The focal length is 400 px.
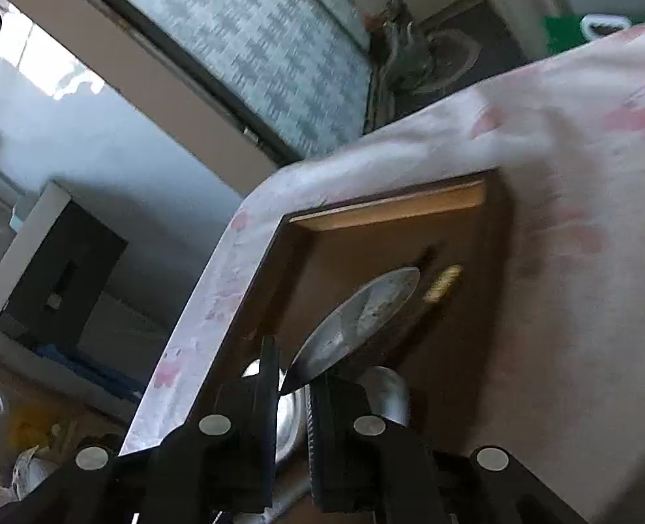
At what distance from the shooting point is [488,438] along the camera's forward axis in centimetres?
14.8

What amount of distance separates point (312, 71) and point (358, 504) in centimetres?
126.7

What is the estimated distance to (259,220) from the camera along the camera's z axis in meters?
0.407

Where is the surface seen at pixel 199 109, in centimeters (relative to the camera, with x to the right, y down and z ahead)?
(-22.9, -28.9, 69.2)

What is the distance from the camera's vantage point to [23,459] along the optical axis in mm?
639

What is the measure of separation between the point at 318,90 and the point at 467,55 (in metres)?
0.705

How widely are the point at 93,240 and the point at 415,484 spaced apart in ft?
3.227

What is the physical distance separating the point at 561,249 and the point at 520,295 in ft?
0.102

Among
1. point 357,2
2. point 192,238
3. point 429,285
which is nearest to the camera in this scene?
point 429,285

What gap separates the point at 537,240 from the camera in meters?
0.184

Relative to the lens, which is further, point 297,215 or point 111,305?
point 111,305

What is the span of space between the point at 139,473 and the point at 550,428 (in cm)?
14.6

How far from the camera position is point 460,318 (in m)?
0.164

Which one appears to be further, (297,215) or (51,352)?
(51,352)

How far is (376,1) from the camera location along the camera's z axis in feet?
5.433

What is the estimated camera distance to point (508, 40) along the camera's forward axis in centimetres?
125.2

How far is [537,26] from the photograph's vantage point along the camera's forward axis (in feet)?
2.710

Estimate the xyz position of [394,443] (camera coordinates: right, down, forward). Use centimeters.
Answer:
(1.5, 3.8, 7.7)

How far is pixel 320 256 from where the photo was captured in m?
0.287

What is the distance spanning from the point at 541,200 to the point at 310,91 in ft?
3.414

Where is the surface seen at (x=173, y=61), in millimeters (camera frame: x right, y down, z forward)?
(-307, -419, 719)

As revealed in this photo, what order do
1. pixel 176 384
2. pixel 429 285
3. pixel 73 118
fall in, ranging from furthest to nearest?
1. pixel 73 118
2. pixel 176 384
3. pixel 429 285

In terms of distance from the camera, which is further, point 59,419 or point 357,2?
point 357,2
